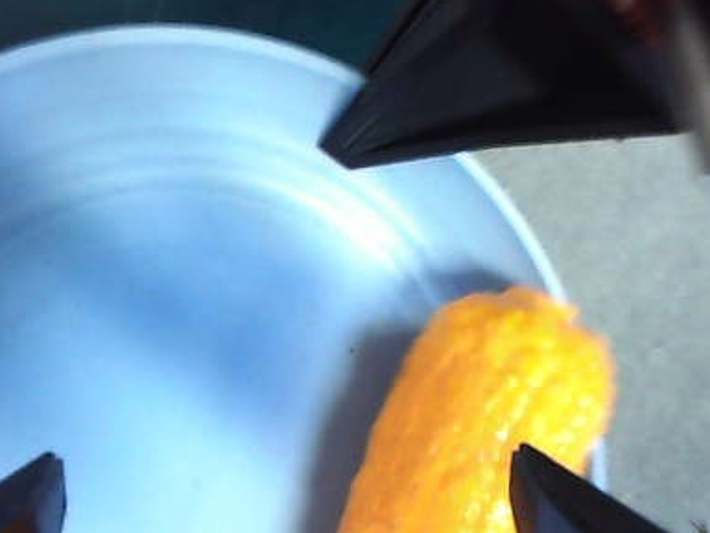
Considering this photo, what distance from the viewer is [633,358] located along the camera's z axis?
357 mm

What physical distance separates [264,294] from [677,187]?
22.5 centimetres

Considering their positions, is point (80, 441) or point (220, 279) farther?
point (220, 279)

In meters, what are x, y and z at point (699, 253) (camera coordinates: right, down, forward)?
(0.148, -0.006, 0.377)

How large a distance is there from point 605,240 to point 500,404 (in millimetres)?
177

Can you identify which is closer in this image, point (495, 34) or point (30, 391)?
point (495, 34)

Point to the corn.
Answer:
(443, 528)

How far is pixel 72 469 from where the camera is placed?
8.15 inches

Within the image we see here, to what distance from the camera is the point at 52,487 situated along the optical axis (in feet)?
0.377

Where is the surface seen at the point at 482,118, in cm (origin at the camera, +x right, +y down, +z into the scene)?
(2.9, -3.4, 19.4)

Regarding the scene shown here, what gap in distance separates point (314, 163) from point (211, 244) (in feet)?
0.122

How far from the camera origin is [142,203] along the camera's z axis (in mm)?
230

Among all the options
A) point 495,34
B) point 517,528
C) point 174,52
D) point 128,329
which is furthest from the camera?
point 128,329

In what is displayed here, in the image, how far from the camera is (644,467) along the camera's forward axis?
0.348 metres

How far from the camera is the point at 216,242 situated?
23.5 cm

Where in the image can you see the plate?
[56,343]

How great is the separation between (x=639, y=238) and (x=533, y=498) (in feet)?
0.915

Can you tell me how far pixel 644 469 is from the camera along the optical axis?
1.139 feet

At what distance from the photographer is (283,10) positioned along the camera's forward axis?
34.6 centimetres
